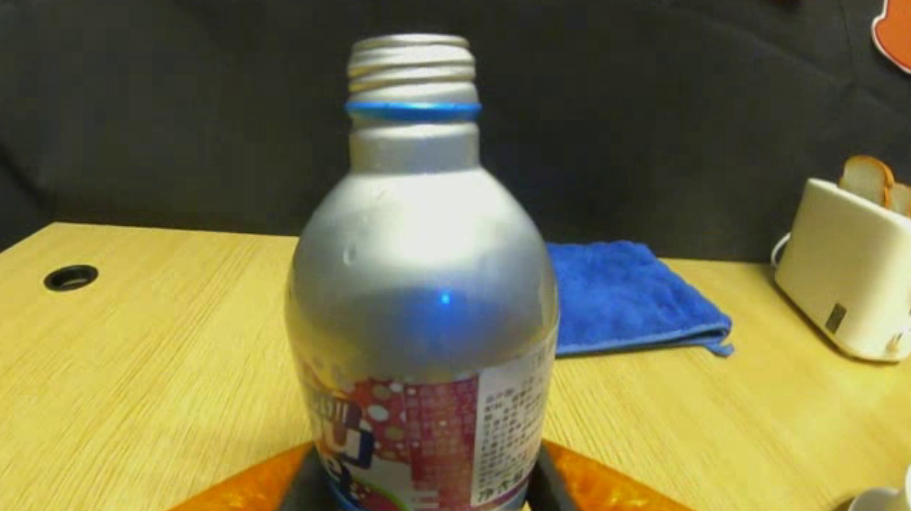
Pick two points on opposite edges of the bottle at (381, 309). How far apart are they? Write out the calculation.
Actual size ≈ 6.1 cm
Opposite edges: (285, 301), (556, 326)
Size in the image = √((556 − 285)² + (326 − 301)²) = 272 px
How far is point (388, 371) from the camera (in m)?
0.088
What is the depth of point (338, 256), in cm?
9.1
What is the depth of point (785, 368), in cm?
33.8
